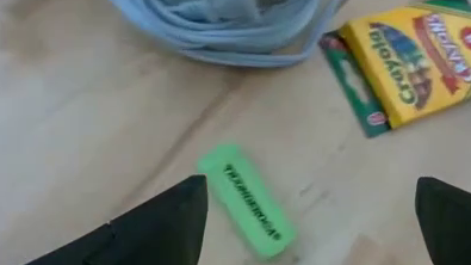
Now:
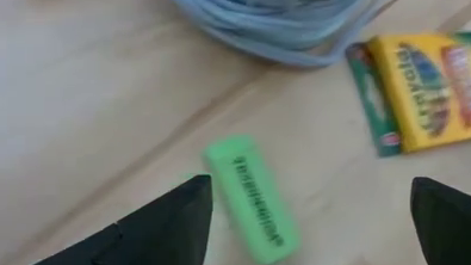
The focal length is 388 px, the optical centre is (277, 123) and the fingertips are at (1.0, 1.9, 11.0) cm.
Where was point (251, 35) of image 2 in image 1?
[222, 48]
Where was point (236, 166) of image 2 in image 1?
[227, 173]
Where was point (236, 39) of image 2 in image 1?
[210, 55]
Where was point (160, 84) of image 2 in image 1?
[148, 111]
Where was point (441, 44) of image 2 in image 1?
[413, 16]
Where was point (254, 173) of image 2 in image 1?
[244, 177]
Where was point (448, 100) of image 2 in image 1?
[429, 70]
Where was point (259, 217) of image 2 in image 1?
[256, 216]
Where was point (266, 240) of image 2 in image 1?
[265, 236]
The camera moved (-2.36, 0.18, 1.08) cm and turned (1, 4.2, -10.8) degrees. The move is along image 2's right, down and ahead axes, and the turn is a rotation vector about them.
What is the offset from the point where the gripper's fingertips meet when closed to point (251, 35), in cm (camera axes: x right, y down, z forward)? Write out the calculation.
Same point in image 1: (222, 48)
Lens distortion: small
Without the rotation = (222, 48) rotated by (-1, -4.2, 10.8) degrees = (208, 42)
Parallax in x = 208 - 251 = -43 px
Pixels from centre = 208 - 277 = -69 px
Depth = (focal length * move right - pixels from centre * move ahead) / parallax = (388 * (-2.36) - (-69) * 1.08) / (-43) = (-915.68 - (-74.52)) / (-43) = -841.16 / (-43) = 19.6 cm
Right of the camera = (x - centre x) * depth / focal length = (251 - 277) * 19.6 / 388 = -1.3 cm
Down from the camera = (y - centre y) * depth / focal length = (35 - 123) * 19.6 / 388 = -4.4 cm
Offset = (right, down, depth) - fingertips = (-1.3, -4.4, 19.6) - (1.0, 1.9, 11.0) = (-2.3, -6.3, 8.6) cm
Between the fingers? no
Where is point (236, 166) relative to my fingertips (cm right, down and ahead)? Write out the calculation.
Same point in image 1: (227, 173)
Lens distortion: small
Without the rotation = (227, 173) rotated by (-1, -4.2, 10.8) degrees = (188, 167)
Parallax in x = 188 - 236 = -48 px
Pixels from centre = 188 - 277 = -89 px
Depth = (focal length * move right - pixels from centre * move ahead) / parallax = (388 * (-2.36) - (-89) * 1.08) / (-48) = (-915.68 - (-96.12)) / (-48) = -819.56 / (-48) = 17.1 cm
Right of the camera = (x - centre x) * depth / focal length = (236 - 277) * 17.1 / 388 = -1.8 cm
Down from the camera = (y - centre y) * depth / focal length = (166 - 123) * 17.1 / 388 = 1.9 cm
Offset = (right, down, depth) - fingertips = (-1.8, 1.9, 17.1) - (1.0, 1.9, 11.0) = (-2.8, 0.0, 6.1) cm
Between the fingers? no
